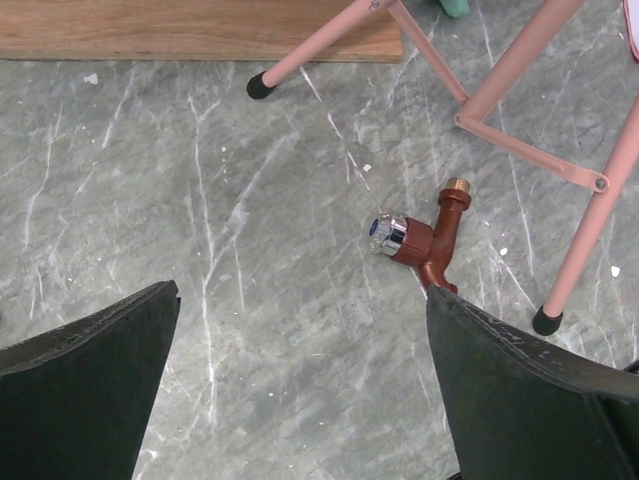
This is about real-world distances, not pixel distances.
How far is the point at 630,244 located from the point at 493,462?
39.9 cm

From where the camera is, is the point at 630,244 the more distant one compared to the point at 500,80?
Yes

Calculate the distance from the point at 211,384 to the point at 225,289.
7.4 cm

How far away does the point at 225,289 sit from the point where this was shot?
34.9 cm

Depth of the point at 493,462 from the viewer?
9.2 cm

